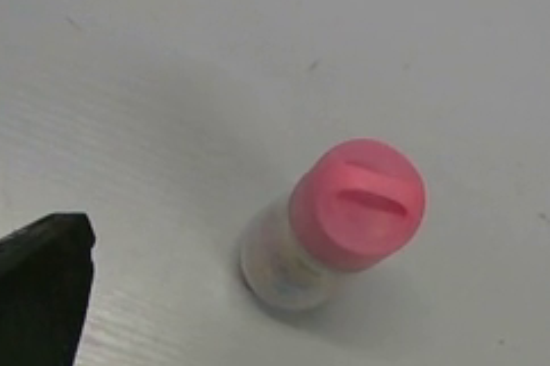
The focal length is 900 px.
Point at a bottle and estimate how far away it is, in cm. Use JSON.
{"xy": [355, 205], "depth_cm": 29.4}
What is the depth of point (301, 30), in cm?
44.9
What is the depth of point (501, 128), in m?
0.468
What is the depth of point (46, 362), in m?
0.131
